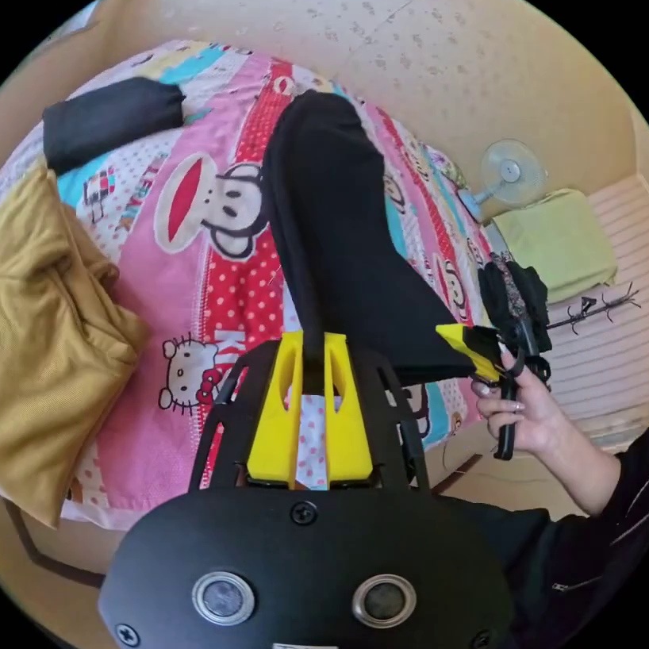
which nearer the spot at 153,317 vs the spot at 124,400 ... The spot at 124,400
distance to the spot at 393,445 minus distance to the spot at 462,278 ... -59 centimeters
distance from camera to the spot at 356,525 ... 4 centimeters
